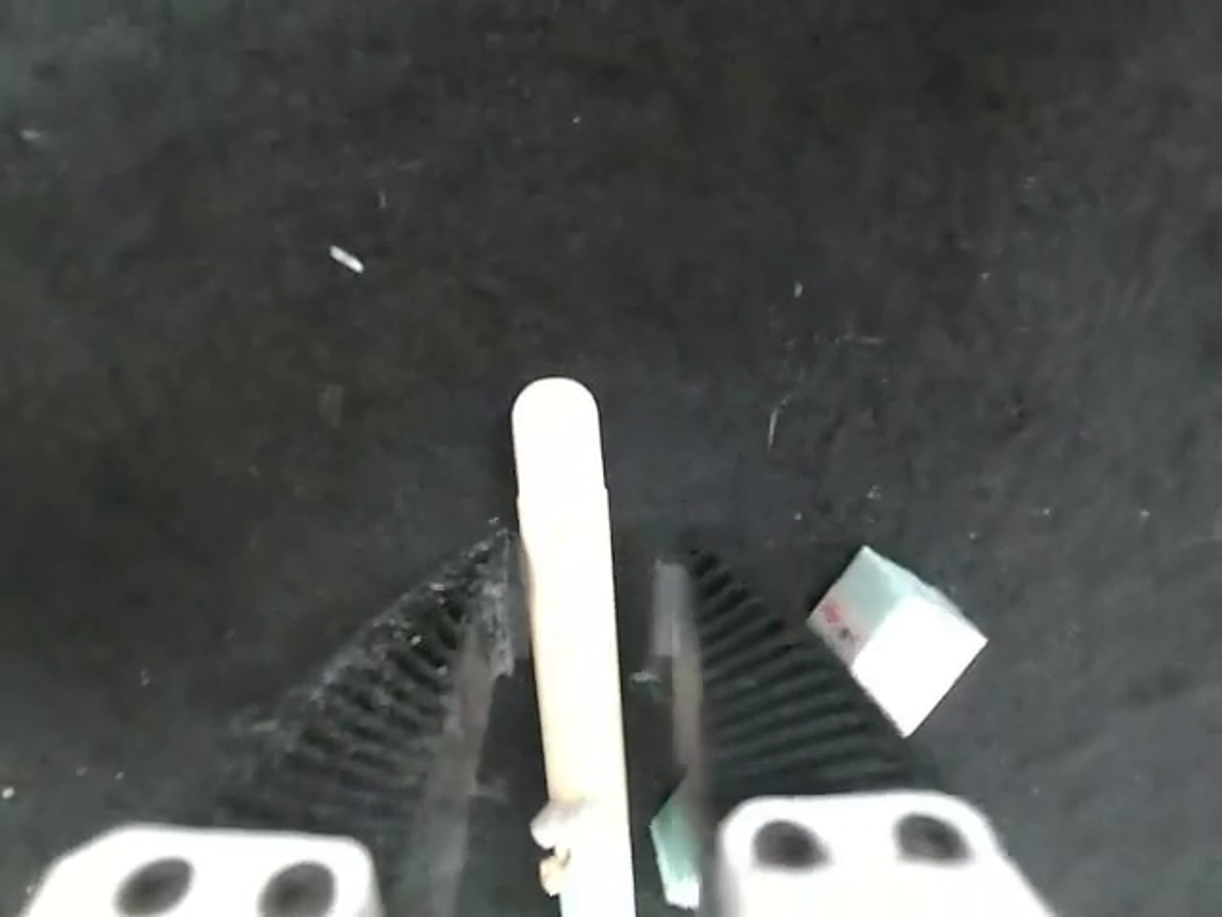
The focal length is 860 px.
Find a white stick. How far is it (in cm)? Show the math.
Location: (562, 516)
Edges: (532, 651), (615, 645)
Size in the image = sqrt((615 - 532)^2 + (651 - 645)^2) = 83 px
Actual size ≈ 1.2 cm
Depth = focal length * actual size / size in the image = 860 * 1.2 / 83 = 12.4 cm
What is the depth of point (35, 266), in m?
0.111
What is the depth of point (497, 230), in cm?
11.6
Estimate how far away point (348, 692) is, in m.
0.098
